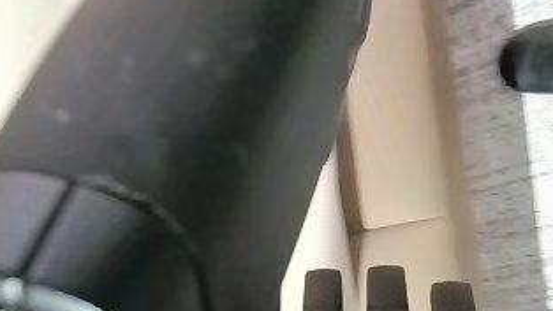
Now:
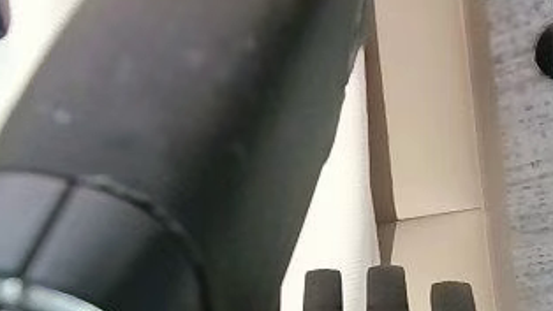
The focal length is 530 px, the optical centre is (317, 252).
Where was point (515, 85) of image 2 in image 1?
[480, 96]
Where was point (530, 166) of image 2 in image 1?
[497, 173]
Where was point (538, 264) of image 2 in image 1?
[506, 267]
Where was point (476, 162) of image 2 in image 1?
[441, 173]
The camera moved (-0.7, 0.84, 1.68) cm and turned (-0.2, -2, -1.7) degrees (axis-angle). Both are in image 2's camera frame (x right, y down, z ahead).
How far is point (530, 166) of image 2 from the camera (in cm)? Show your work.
In image 1: (497, 173)
Lens distortion: small
Without the rotation = (497, 173) rotated by (0.2, 2, 1.7) degrees = (520, 176)
Disparity in x = 520 - 530 = -10 px
Pixels from centre = 520 - 317 = 203 px
Depth = (focal length * move right - pixels from centre * move ahead) / disparity = (530 * (-0.7) - 203 * 1.68) / (-10) = (-371 - 341.04) / (-10) = -712.04 / (-10) = 71.2 cm
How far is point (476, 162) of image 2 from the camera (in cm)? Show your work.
In image 1: (441, 173)
Lens distortion: small
Without the rotation = (441, 173) rotated by (0.2, 2, 1.7) degrees = (463, 174)
Disparity in x = 463 - 476 = -13 px
Pixels from centre = 463 - 317 = 146 px
Depth = (focal length * move right - pixels from centre * move ahead) / disparity = (530 * (-0.7) - 146 * 1.68) / (-13) = (-371 - 245.28) / (-13) = -616.28 / (-13) = 47.4 cm
